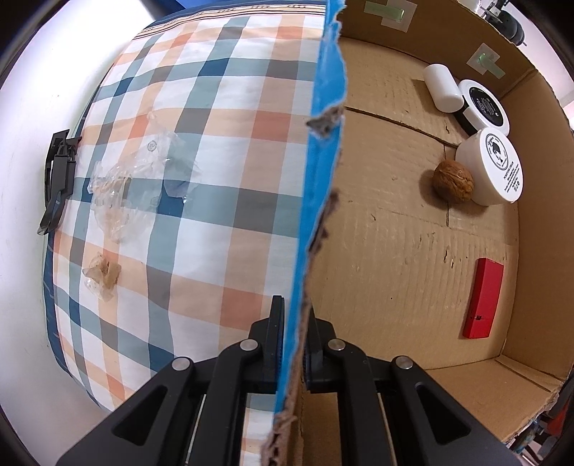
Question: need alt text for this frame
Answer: Gripper over the edge of a cardboard box beside a checked cloth.

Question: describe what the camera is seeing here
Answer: A black two-fingered gripper straddles the blue-edged wall of an open cardboard box holding a few small items, next to a checked cloth with some clear crinkled plastic on it.

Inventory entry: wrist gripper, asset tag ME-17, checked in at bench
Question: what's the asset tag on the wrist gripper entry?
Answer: The asset tag is ME-17.

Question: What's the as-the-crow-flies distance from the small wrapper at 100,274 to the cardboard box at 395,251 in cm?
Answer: 26.6

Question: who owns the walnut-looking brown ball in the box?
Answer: Can't tell from the photo.

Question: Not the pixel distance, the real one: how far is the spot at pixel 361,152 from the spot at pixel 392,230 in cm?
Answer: 7.2

